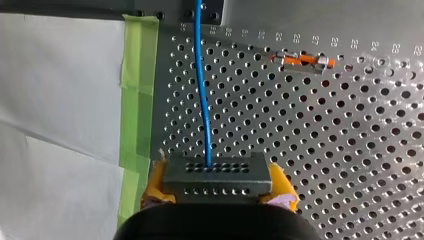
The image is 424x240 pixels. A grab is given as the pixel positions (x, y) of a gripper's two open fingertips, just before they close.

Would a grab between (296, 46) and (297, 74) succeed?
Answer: Yes

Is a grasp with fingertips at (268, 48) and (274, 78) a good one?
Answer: No

